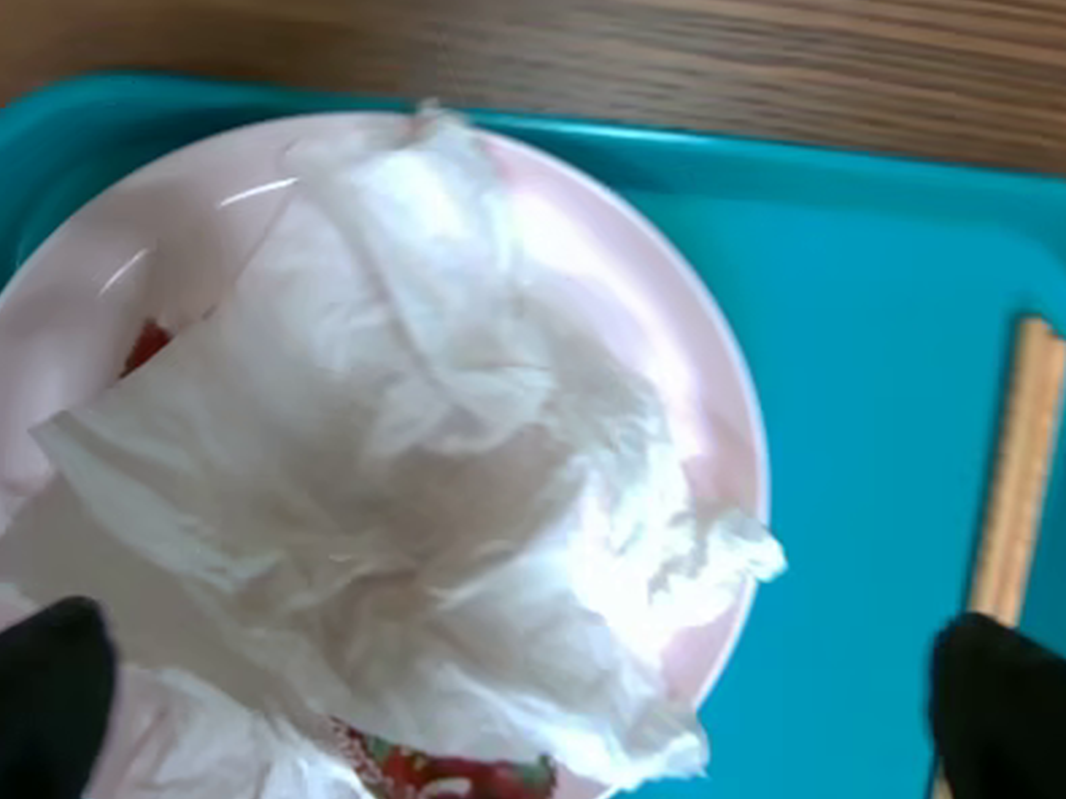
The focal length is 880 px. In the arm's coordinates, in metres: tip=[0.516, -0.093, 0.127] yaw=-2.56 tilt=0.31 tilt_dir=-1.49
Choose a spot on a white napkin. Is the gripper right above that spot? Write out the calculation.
White napkin: pixel (376, 473)
Spot straight below the gripper: (457, 412)
Gap right in the picture ≈ -0.017 m
Gap up in the picture ≈ -0.011 m
Picture right, in the arm's axes = (cos(yaw), sin(yaw)) = (cos(-2.56), sin(-2.56)) = (-0.836, -0.549)
Picture up, in the arm's axes = (-sin(yaw), cos(yaw)) = (0.549, -0.836)
Move = gap right × picture right + gap up × picture up = -0.017 × (-0.836, -0.549) + (-0.011) × (0.549, -0.836) = (0.008, 0.019) m
Goal = tip + move = (0.516, -0.093) + (0.008, 0.019) = (0.524, -0.074) m
Length of the move = √(0.008² + 0.019²) = 0.021 m
Lined up (within 0.02 m)? 0.021 ≥ 0.02, so no
